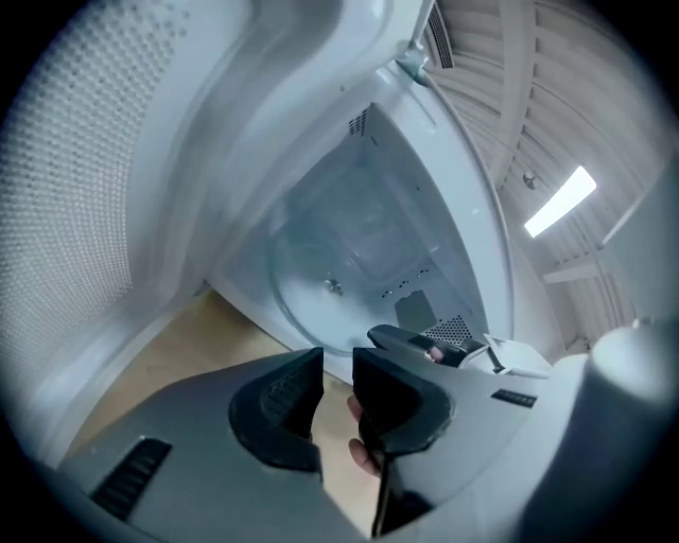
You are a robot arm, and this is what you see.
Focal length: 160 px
distance camera to the point at (x=285, y=334) = 16.9 cm
the point at (x=346, y=321) observed depth = 27.5 cm
depth of the turntable plate at (x=317, y=278) = 27.5 cm
